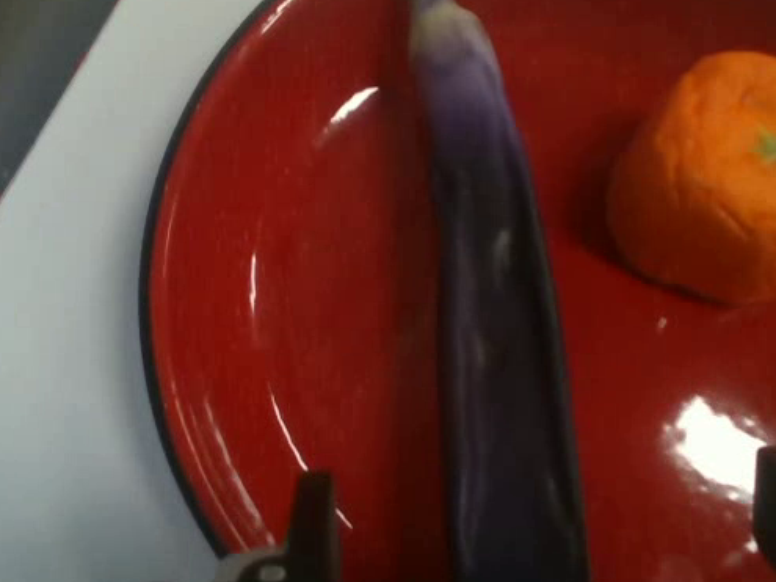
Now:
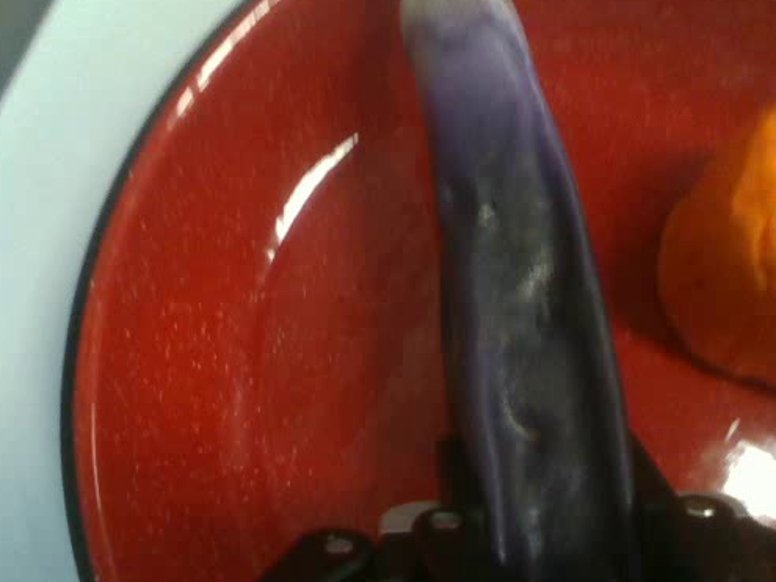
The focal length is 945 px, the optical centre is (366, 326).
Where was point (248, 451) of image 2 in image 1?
[278, 331]
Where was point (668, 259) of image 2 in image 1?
[612, 191]
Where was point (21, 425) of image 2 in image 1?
[99, 308]
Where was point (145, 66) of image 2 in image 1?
[203, 31]
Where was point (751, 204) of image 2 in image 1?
[668, 141]
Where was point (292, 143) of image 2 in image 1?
[320, 93]
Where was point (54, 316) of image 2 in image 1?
[127, 224]
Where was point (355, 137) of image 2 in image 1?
[370, 91]
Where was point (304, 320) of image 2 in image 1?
[325, 233]
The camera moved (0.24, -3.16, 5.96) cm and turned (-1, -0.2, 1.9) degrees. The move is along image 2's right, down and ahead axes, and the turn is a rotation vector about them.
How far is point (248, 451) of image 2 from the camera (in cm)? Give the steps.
Same point in image 1: (278, 331)
Lens distortion: small
With the camera's turn undone = (278, 331) rotated by (1, 0.2, -1.9) degrees = (281, 317)
Disparity in y = 317 − 451 = -134 px
Pixels from centre = 317 − 326 = -9 px
Depth = (focal length × move down − pixels from centre × move ahead) / disparity = (945 × (-3.16) − (-9) × 5.96) / (-134) = (-2986.2 − (-53.64)) / (-134) = -2932.56 / (-134) = 21.9 cm
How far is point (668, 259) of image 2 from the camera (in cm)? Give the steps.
Same point in image 1: (612, 191)
Lens distortion: small
With the camera's turn undone = (612, 191) rotated by (1, 0.2, -1.9) degrees = (611, 166)
Disparity in y = 166 − 259 = -93 px
Pixels from centre = 166 − 326 = -160 px
Depth = (focal length × move down − pixels from centre × move ahead) / disparity = (945 × (-3.16) − (-160) × 5.96) / (-93) = (-2986.2 − (-953.6)) / (-93) = -2032.6 / (-93) = 21.9 cm
